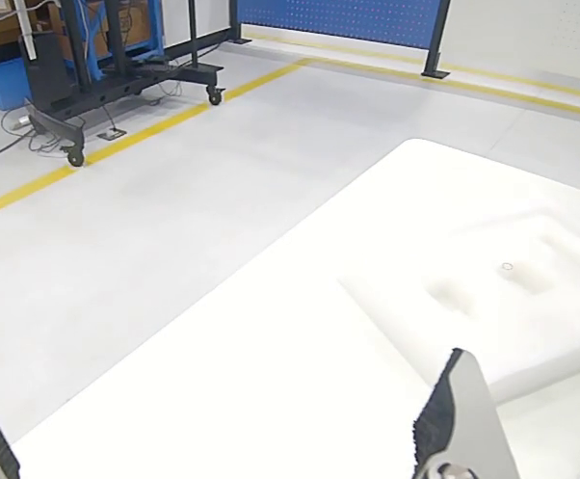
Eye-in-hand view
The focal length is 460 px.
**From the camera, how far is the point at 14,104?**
2.59m

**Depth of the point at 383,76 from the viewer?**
3.23m

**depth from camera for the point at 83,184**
1.91m

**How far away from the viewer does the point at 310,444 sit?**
0.35m

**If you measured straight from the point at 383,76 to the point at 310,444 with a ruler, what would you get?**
3.16m

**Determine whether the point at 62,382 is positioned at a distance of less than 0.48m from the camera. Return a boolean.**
false

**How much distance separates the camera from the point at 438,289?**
0.49m

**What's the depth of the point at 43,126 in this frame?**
2.18m

